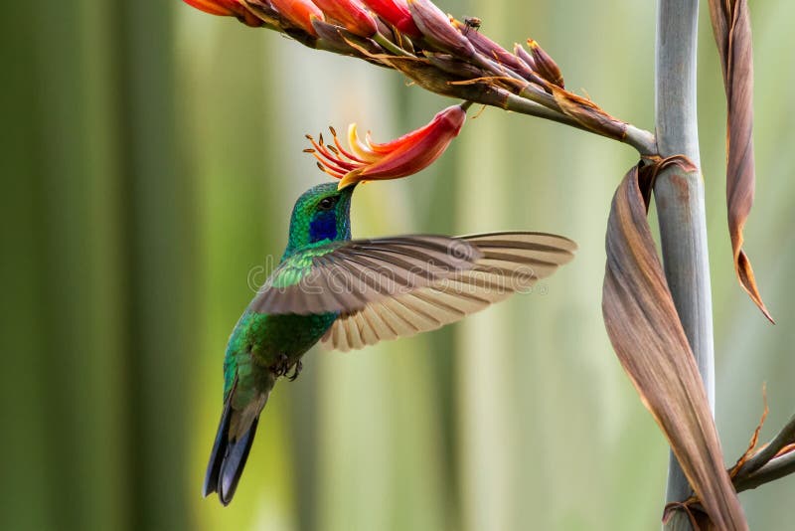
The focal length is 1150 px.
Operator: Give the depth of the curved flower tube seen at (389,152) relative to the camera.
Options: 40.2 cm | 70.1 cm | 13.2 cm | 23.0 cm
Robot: 23.0 cm
